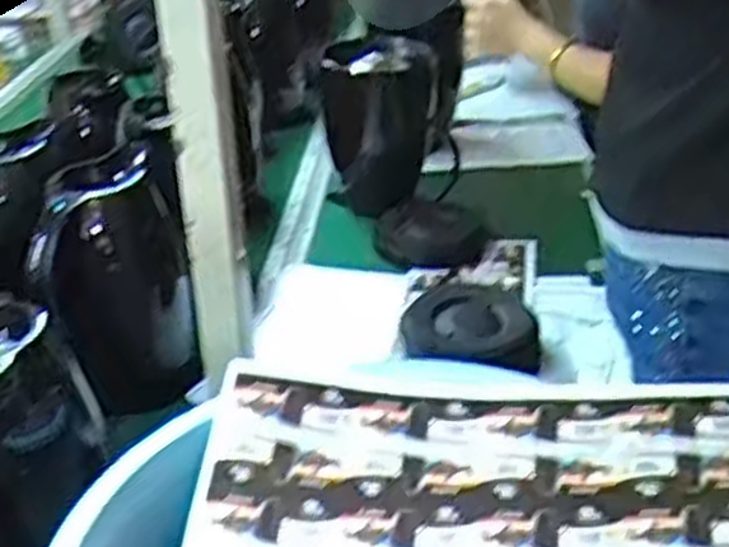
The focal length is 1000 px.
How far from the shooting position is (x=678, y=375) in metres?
0.797

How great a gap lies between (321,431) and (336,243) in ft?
1.706

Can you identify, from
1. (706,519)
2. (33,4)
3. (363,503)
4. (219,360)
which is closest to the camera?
(706,519)

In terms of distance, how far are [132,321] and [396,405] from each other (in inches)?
11.76

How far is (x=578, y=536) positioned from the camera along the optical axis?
0.560 metres

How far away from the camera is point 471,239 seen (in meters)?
1.134

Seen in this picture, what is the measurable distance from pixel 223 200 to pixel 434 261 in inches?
18.39

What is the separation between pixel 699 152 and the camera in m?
0.884

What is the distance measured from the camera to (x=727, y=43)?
0.774 meters

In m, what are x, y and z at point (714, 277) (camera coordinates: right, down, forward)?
(0.258, 0.003, 0.742)

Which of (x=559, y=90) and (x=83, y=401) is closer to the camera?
(x=83, y=401)

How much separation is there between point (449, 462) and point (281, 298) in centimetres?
43.0

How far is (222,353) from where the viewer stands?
2.379 feet

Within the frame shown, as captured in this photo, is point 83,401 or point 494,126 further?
point 494,126

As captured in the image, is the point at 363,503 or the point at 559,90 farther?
the point at 559,90

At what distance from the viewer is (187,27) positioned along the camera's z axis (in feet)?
2.022

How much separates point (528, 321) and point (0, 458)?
48.0cm

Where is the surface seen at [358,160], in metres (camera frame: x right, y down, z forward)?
(-0.007, -0.131, 1.169)

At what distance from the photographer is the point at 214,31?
62.8 centimetres

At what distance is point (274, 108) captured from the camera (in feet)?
4.809

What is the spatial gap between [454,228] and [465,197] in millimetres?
186

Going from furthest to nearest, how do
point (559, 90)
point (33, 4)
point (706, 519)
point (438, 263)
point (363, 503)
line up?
point (33, 4), point (559, 90), point (438, 263), point (363, 503), point (706, 519)

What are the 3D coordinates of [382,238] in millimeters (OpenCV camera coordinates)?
(20, -39, 1127)
